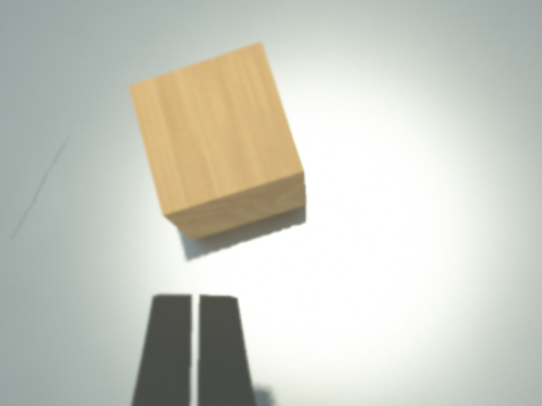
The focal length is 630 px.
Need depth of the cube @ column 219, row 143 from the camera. 16.2 centimetres
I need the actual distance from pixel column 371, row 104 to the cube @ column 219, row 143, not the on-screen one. 6.2 centimetres
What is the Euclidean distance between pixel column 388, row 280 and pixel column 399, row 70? 6.7 centimetres
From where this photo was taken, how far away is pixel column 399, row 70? 20.4 centimetres
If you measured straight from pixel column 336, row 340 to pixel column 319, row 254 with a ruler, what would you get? 2.6 centimetres
